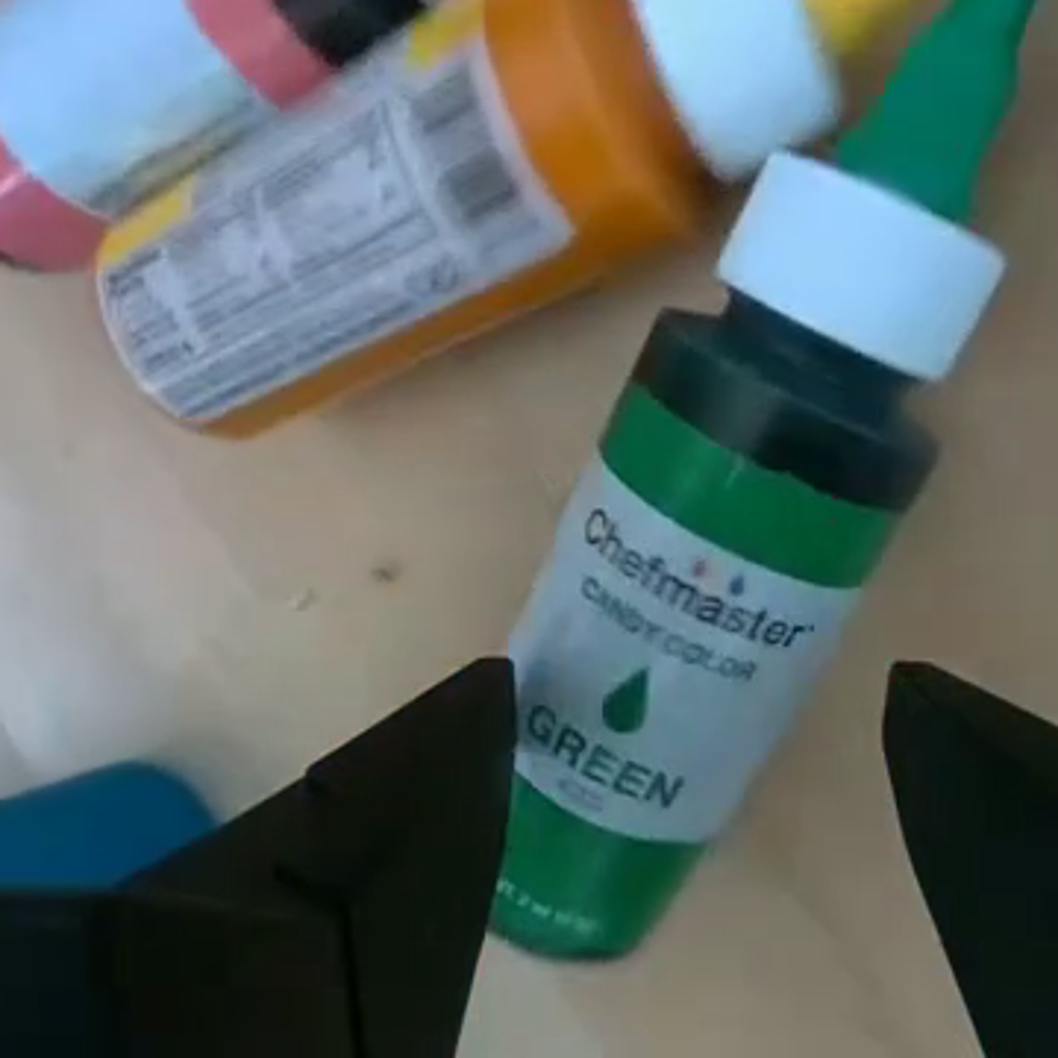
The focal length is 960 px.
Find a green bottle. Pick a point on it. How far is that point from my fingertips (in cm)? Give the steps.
Where the fingertips would meet: at (699, 706), depth ≈ 11.0 cm
Green bottle: at (750, 486), depth ≈ 9.0 cm
Forward = object depth - fingertip depth = 9.0 - 11.0 = -2.0 cm
Right of the fingertips ≈ 0.3 cm
Down from the fingertips ≈ -2.4 cm
Distance = √(forward² + right² + down²) = √((-2.0)² + 0.3² + (-2.4)²) = 3.1 cm
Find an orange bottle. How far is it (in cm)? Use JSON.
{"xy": [515, 151], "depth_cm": 10.1}
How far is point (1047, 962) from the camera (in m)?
0.074
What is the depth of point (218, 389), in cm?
12.4
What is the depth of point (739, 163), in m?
0.104
